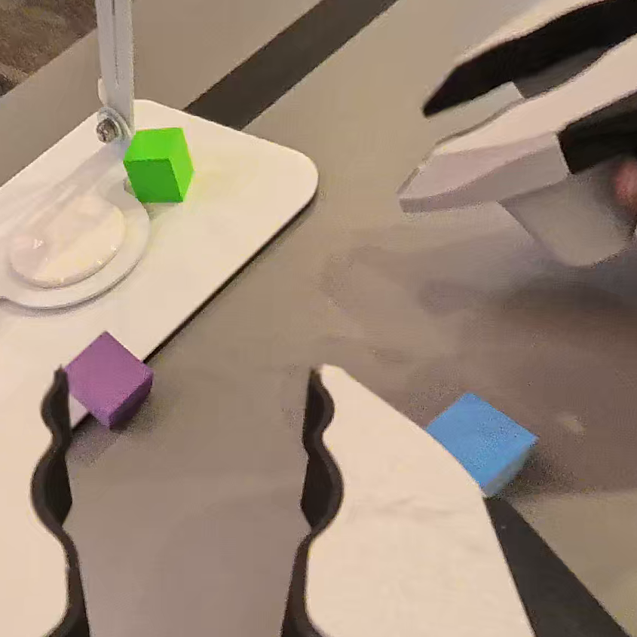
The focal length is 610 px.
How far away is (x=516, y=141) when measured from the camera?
205 millimetres

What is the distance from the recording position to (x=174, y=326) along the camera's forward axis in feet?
0.87

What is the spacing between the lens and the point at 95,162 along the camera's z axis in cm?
34.2

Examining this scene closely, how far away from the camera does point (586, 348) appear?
0.824 feet

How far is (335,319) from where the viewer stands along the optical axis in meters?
0.27

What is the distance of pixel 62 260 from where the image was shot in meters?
0.29

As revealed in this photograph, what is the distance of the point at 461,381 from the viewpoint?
9.60 inches

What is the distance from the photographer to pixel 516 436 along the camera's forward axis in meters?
0.20

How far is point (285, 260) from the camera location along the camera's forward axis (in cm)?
29.2
